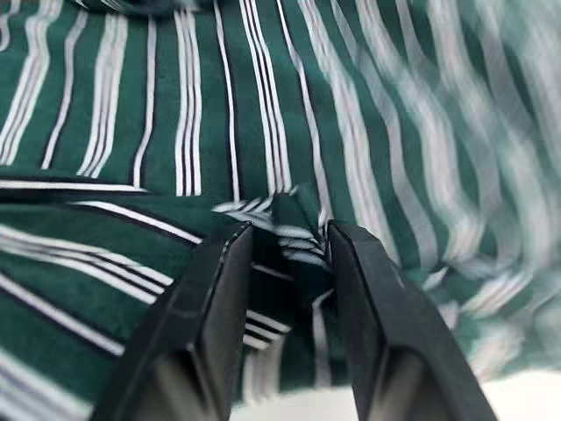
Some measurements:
Q: Tell me: the spot at pixel [33, 146] or the spot at pixel [104, 268], which is nearer the camera? Tell me briefly.
A: Going with the spot at pixel [104, 268].
Q: In this image, is the spot at pixel [124, 119] over 20 centimeters away from the camera?
A: no
Q: Give me the depth of the spot at pixel [424, 186]. Use cm. Tell me briefly.
A: About 12.0 centimeters.
Q: What distance is the spot at pixel [219, 211] from the camera at in cm? Tell me briefly.
A: Approximately 10.6 centimeters.
Q: Length of the straight line joining the spot at pixel [104, 268] and the spot at pixel [389, 214] in cm? Tell me briefly.
A: Approximately 10.9 centimeters.
Q: Tell me how far into the scene the spot at pixel [389, 214] sits, measured from the camera. Use cm. Tell me briefly.
A: Maybe 11.4 centimeters.
Q: Tell me how far into the scene the spot at pixel [333, 212] sits, measured from the camera. Use cm. Tell me briefly.
A: The camera is 11.2 centimeters from the spot at pixel [333, 212].
